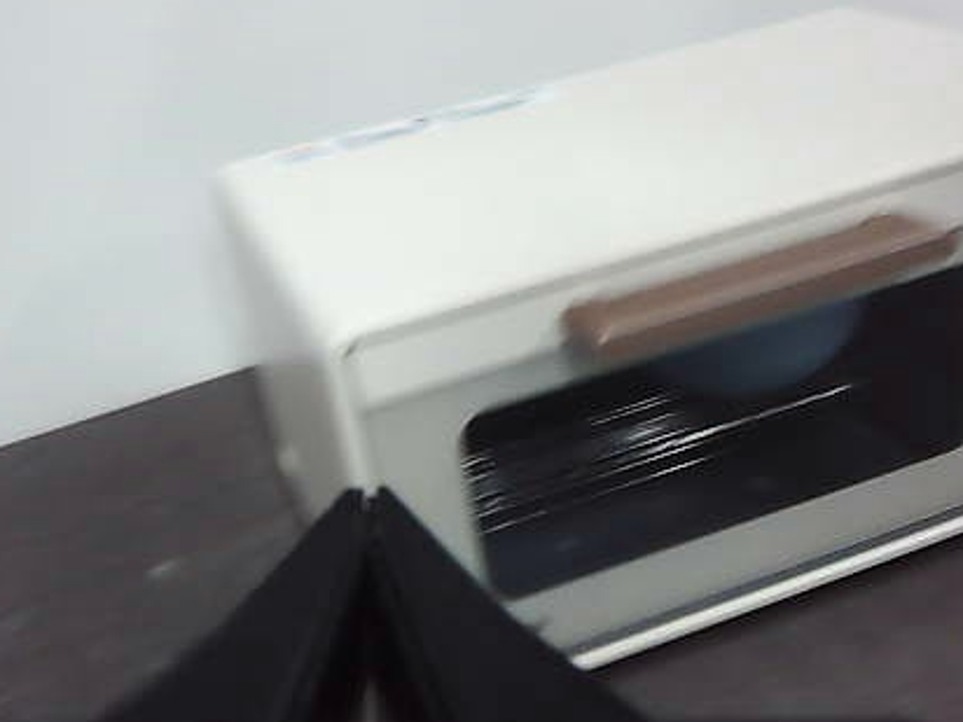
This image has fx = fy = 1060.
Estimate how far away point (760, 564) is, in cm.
44.4
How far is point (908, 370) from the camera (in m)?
0.426
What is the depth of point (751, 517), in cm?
43.4
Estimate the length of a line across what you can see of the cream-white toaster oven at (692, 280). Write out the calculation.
True span: about 27.9 cm
Edge pixels: (636, 60), (773, 599)
Apparent span = sqrt((773 - 636)^2 + (599 - 60)^2) = 556 px
